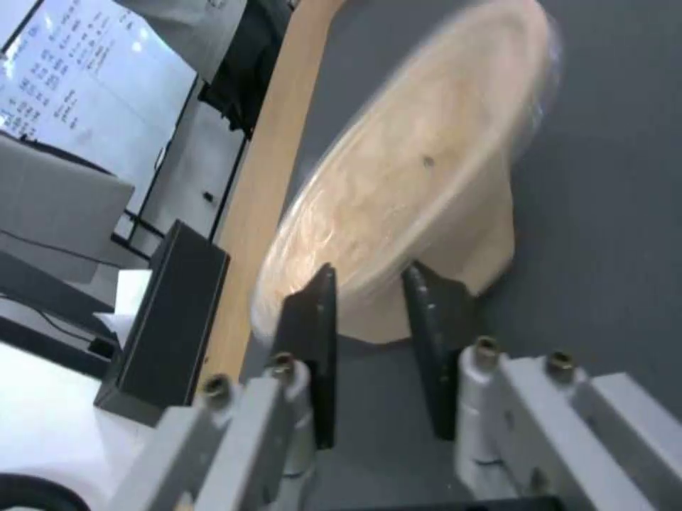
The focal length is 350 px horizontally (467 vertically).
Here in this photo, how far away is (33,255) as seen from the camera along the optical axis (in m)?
1.367

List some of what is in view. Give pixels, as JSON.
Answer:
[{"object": "bowl", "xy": [420, 171]}]

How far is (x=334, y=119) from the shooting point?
436 millimetres

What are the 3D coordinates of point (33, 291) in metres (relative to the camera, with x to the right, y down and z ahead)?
(-0.498, 0.035, 0.546)

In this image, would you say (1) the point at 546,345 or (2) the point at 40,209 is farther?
(2) the point at 40,209

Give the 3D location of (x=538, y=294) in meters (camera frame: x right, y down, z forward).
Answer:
(0.098, 0.012, 0.170)

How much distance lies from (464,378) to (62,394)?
0.553 metres

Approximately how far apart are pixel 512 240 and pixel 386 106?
0.305 ft

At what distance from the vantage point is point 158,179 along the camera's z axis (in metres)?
2.539

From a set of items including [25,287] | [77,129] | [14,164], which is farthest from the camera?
[77,129]

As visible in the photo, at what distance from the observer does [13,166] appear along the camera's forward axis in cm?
112.7

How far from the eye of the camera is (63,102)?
2012 millimetres

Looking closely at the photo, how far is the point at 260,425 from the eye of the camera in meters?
0.075

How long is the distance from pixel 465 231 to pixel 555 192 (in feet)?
0.235

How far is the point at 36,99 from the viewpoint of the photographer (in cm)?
192.4

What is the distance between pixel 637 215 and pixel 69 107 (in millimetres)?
2664

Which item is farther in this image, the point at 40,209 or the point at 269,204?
the point at 40,209

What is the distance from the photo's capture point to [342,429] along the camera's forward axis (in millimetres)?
234
